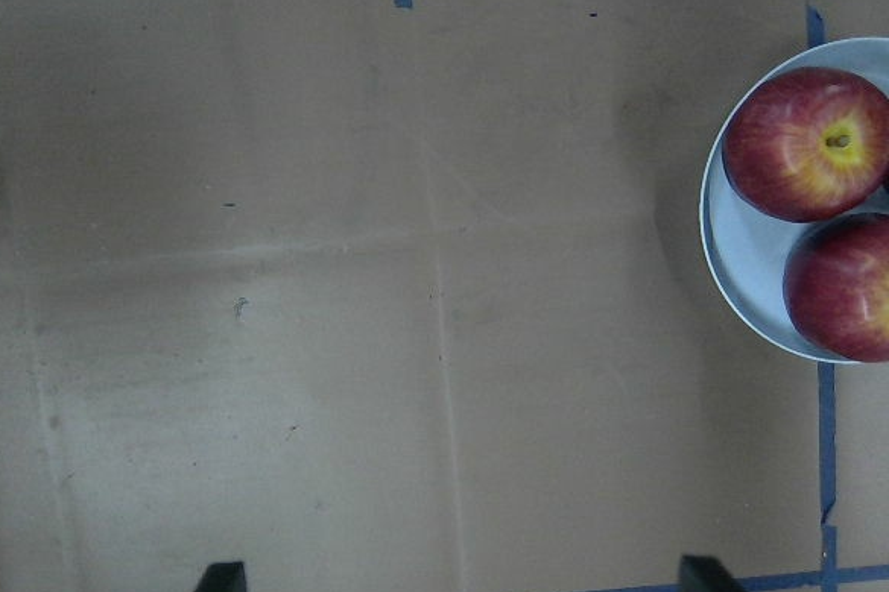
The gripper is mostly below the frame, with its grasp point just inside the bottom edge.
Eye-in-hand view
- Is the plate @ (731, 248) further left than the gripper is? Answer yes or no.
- no
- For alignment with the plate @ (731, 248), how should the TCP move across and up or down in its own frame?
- It's 17.6 centimeters to the right and 7.6 centimeters up.
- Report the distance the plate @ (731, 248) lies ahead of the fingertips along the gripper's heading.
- The plate @ (731, 248): 26.2 centimeters.
